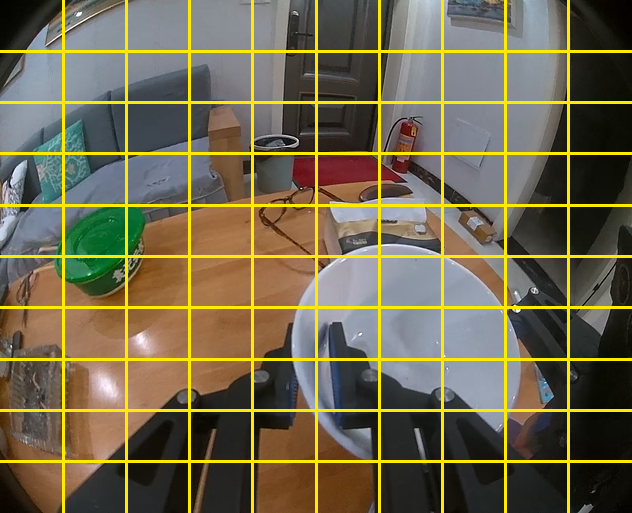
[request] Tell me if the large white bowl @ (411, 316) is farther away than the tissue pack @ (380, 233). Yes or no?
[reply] no
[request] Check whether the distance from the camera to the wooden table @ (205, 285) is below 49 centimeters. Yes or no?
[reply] yes
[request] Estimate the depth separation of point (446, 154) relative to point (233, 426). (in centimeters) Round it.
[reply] 138 centimeters
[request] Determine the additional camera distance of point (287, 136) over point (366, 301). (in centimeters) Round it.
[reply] 115 centimeters
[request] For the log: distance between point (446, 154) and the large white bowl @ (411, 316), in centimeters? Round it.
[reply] 178 centimeters
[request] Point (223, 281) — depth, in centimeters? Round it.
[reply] 31 centimeters
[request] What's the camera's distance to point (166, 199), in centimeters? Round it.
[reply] 73 centimeters
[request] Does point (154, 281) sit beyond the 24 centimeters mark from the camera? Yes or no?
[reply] yes
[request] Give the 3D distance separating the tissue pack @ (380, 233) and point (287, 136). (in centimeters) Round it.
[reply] 126 centimeters
